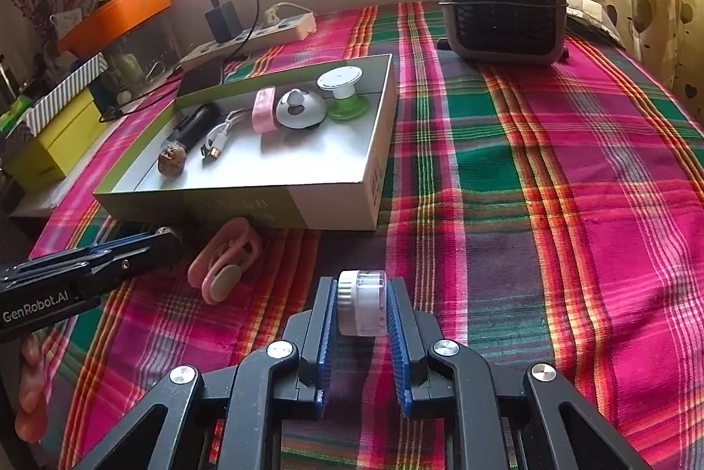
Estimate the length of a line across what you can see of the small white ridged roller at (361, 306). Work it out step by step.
Actual size: about 2.6 cm
Edges: (361, 270), (362, 336)
Apparent size = sqrt((362 - 361)^2 + (336 - 270)^2) = 66 px
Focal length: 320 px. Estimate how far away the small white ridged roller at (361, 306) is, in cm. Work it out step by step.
Depth = focal length * actual size / apparent size = 320 * 2.6 / 66 = 12.6 cm
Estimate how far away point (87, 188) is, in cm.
30.8
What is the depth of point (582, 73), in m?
0.238
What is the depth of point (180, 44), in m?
0.607
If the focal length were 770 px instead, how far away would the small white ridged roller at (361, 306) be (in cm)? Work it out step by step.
Depth = focal length * actual size / apparent size = 770 * 2.6 / 66 = 30.3 cm
